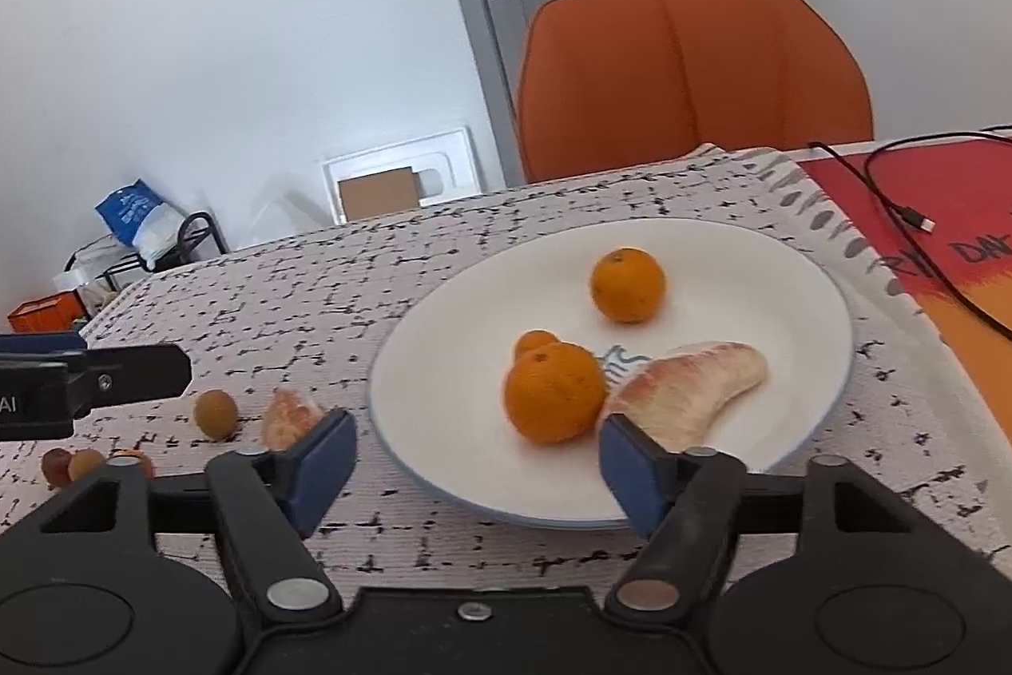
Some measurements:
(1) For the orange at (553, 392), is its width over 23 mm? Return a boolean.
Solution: True
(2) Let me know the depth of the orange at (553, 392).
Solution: 22.1 cm.
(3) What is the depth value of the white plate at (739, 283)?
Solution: 27.1 cm.
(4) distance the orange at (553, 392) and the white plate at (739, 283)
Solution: 11.8 cm.
